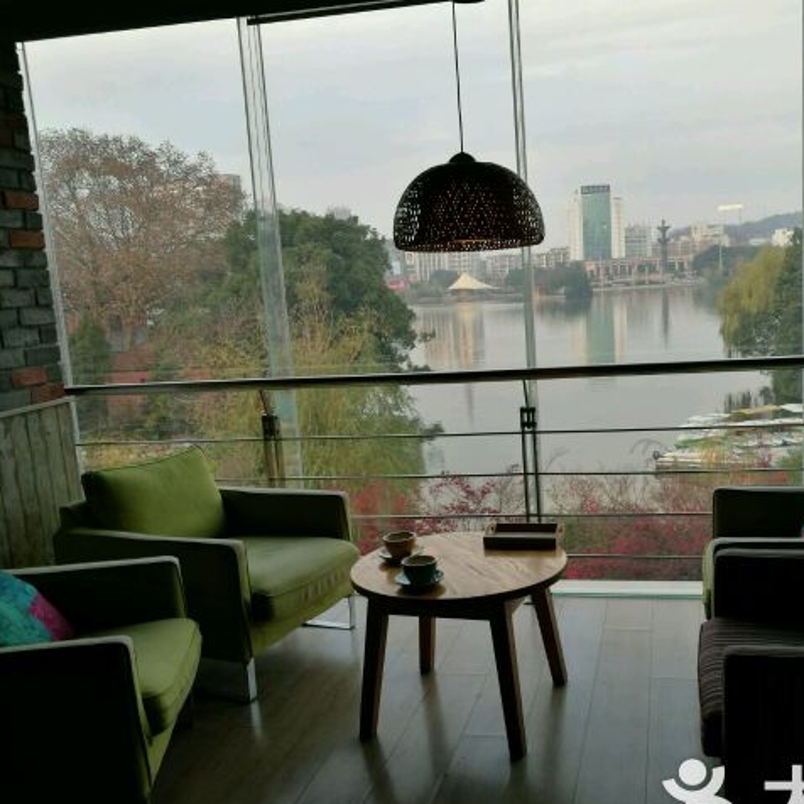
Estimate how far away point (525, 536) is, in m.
3.334
